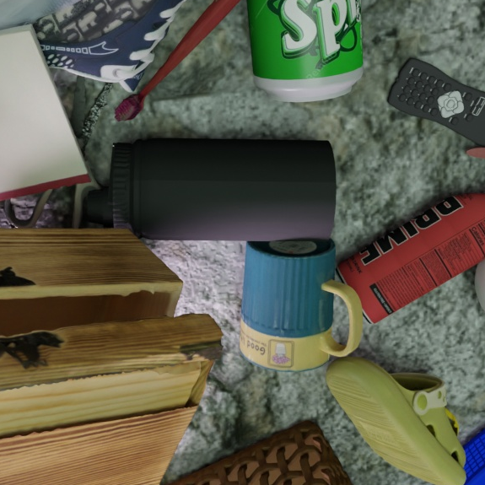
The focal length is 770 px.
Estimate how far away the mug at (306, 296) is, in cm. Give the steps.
Edges: (299, 239), (299, 371)
True size across the view ≈ 11.6 cm
Apparent size = 371 - 239 = 132 px
Distance = focal length × true size / apparent size = 770 × 11.6 / 132 = 67.7 cm
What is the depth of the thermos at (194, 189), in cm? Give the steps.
Edges: (86, 193), (336, 192)
True size across the view ≈ 21.0 cm
Apparent size = √((336 - 86)² + (193 - 192)²) = 250 px
Distance = focal length × true size / apparent size = 770 × 21.0 / 250 = 64.7 cm
